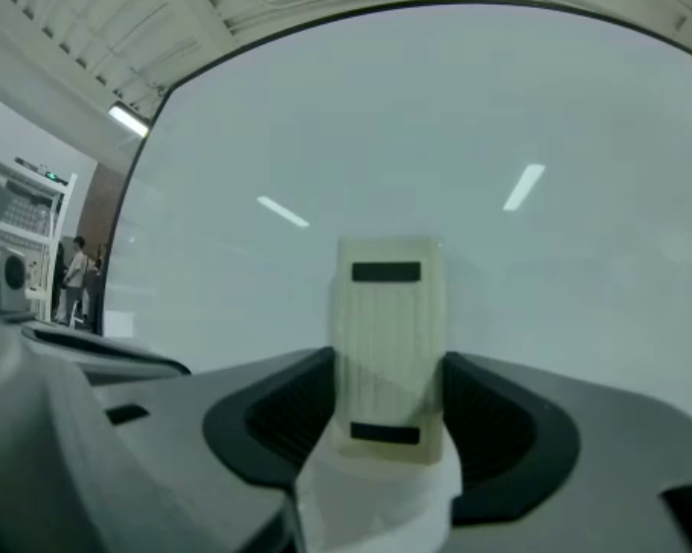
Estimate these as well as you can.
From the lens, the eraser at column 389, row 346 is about 0.101 m away.
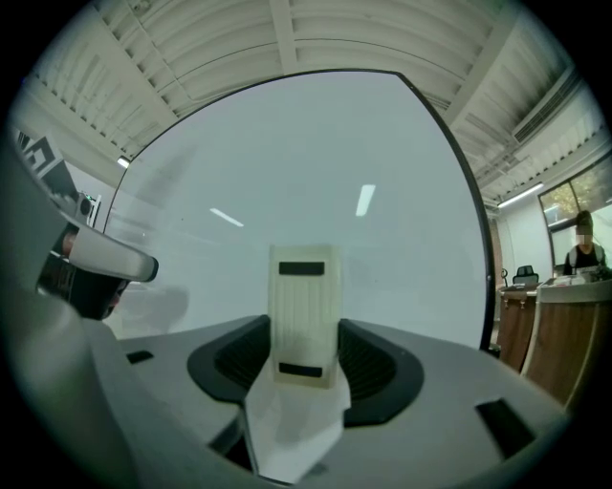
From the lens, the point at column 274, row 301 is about 0.096 m away.
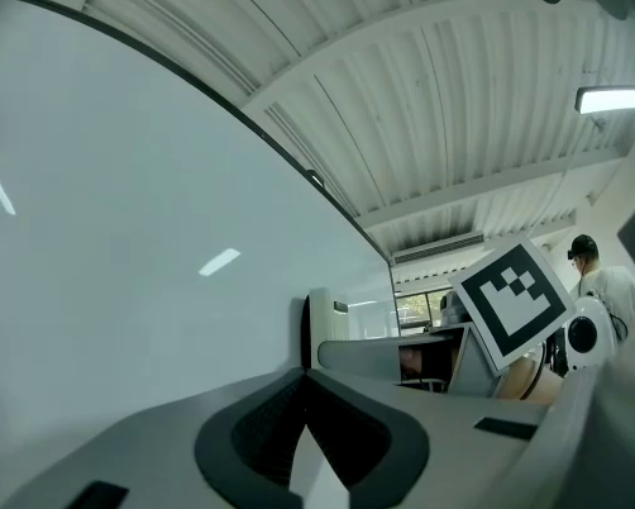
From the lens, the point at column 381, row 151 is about 1.589 m away.
